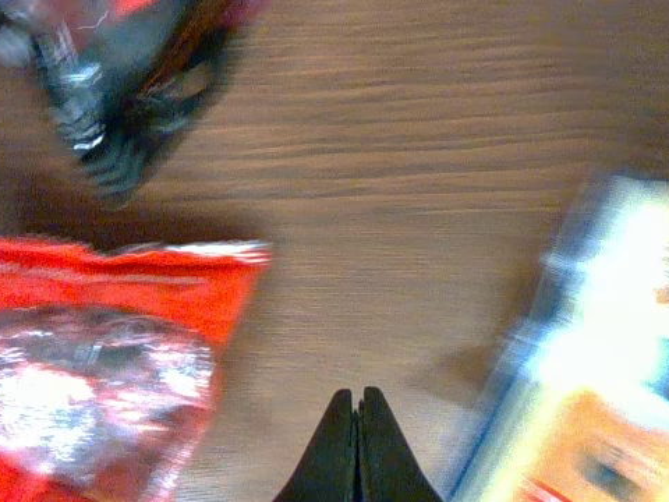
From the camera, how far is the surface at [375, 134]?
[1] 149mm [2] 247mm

1

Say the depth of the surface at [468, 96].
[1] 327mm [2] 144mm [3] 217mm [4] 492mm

2

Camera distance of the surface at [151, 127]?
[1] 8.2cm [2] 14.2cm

2

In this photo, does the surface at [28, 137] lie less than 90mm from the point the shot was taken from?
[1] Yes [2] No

2

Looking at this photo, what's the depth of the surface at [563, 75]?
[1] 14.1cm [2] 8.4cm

1

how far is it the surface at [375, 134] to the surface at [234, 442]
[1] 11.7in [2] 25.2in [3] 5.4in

3

